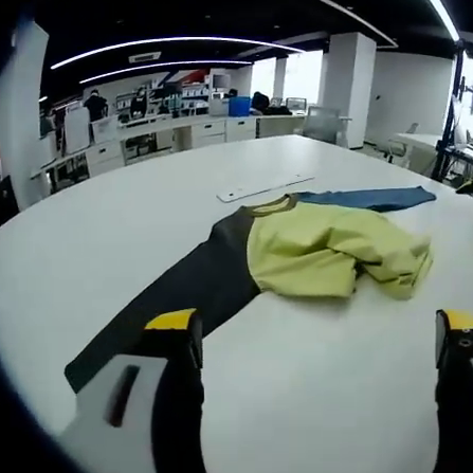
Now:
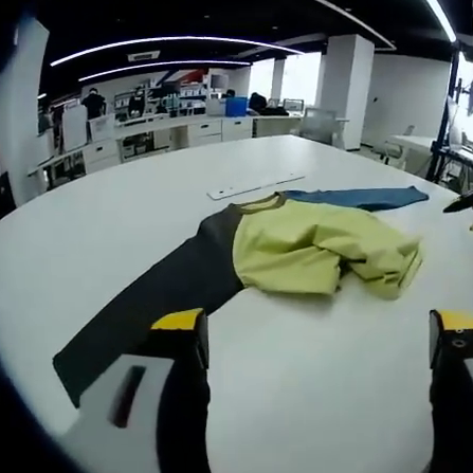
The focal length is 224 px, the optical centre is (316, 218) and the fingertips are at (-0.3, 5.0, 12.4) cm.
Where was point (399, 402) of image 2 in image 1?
[408, 401]
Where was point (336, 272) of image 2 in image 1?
[352, 274]
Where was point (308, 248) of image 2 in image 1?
[323, 250]
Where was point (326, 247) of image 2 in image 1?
[341, 249]
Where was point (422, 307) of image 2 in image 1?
[432, 308]
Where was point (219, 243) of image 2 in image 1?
[232, 247]
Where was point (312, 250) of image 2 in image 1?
[327, 253]
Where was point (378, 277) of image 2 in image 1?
[392, 279]
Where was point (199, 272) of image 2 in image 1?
[214, 276]
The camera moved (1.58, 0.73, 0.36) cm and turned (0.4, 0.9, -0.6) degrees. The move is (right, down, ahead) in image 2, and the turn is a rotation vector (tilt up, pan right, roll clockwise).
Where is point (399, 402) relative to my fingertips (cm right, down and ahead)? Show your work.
In image 1: (408, 401)
Lens distortion: too large to triangulate
Estimated depth ≈ 15.7 cm
Right of the camera ≈ 8.4 cm
Down from the camera ≈ 18.7 cm
Offset = (right, down, depth) - fingertips = (8.4, 18.7, 15.7) - (-0.3, 5.0, 12.4) = (8.7, 13.7, 3.3) cm
If I closed now, would that point be between the fingertips? no
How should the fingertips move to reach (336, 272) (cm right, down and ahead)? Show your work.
In image 1: (352, 274)
Lens distortion: too large to triangulate
Estimated depth ≈ 28.6 cm
Right of the camera = (x - centre x) × depth / focal length = (336 - 316) × 28.6 / 224 = 2.6 cm
Down from the camera = (y - centre y) × depth / focal length = (272 - 218) × 28.6 / 224 = 6.9 cm
Offset = (right, down, depth) - fingertips = (2.6, 6.9, 28.6) - (-0.3, 5.0, 12.4) = (2.9, 1.9, 16.2) cm
If I closed now, would that point be between the fingertips? no
